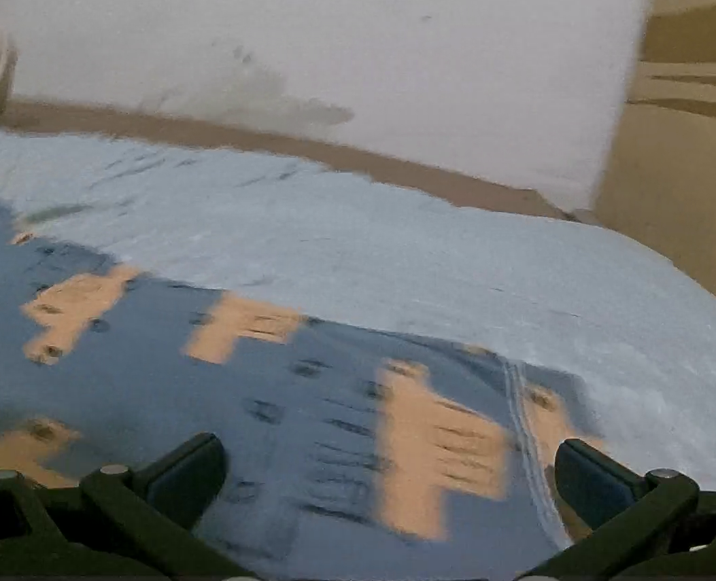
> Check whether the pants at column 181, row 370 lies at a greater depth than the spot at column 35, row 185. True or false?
false
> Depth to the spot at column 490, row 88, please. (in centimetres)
129.8 cm
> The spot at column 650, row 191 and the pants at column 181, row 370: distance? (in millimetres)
1117 mm
